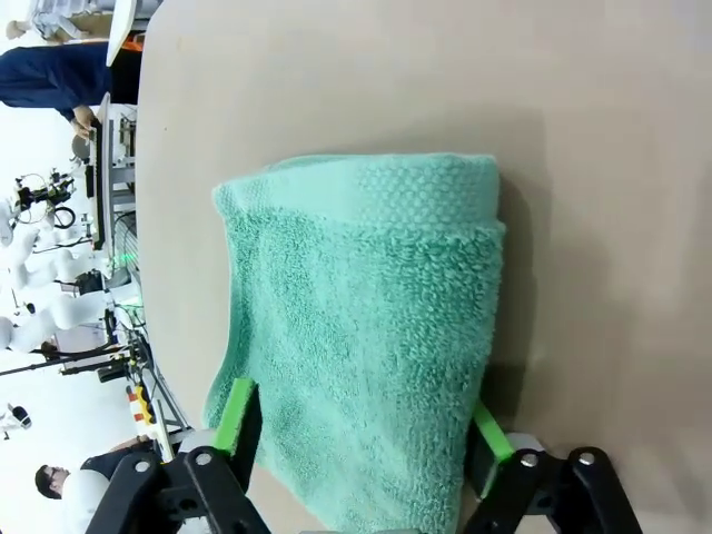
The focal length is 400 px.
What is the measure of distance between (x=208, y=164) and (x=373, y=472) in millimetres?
274

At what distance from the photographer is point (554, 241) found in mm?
108

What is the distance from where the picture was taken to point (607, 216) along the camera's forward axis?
0.094m

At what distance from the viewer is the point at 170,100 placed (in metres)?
0.396

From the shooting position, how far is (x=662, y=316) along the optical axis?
0.084 metres

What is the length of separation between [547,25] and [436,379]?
0.109 meters

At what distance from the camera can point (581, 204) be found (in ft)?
0.325

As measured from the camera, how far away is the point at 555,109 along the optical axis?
99mm

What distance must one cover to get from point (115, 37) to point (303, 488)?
1.356 m

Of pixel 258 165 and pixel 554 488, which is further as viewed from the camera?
pixel 258 165

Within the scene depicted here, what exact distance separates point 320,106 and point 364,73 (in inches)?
1.32

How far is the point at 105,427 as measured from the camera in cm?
340.2

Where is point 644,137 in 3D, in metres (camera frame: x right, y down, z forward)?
(0.075, -0.036, 0.081)

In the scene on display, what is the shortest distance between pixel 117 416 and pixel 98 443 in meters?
0.379

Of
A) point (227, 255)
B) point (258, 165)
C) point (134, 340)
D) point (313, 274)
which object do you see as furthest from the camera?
point (134, 340)

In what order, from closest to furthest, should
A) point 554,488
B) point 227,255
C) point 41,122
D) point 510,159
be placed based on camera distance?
1. point 554,488
2. point 510,159
3. point 227,255
4. point 41,122

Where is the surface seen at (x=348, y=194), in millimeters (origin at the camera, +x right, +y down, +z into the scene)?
(-2, -24, 120)

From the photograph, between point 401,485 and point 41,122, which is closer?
point 401,485

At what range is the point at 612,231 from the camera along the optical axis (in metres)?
0.093

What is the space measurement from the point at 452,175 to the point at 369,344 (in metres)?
0.056

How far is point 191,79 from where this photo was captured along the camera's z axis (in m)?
0.330

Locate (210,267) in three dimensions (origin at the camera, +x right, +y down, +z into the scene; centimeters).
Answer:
(-12.7, -0.6, 33.5)
